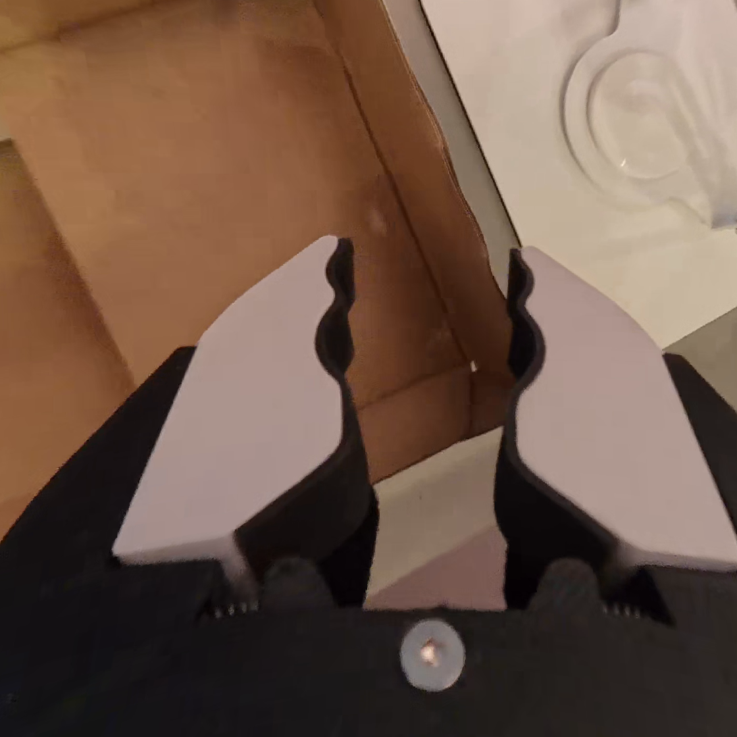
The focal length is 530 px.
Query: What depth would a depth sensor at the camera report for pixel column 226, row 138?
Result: ~17.1 cm.
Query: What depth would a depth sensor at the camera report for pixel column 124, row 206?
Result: ~16.9 cm.
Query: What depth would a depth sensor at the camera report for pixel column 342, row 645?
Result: ~5.5 cm.
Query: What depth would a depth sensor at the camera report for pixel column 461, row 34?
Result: ~22.2 cm.
